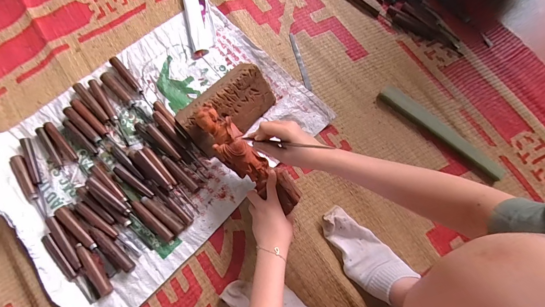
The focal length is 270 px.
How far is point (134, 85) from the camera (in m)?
0.624
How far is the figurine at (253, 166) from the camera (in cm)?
53.0
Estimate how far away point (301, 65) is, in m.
0.673
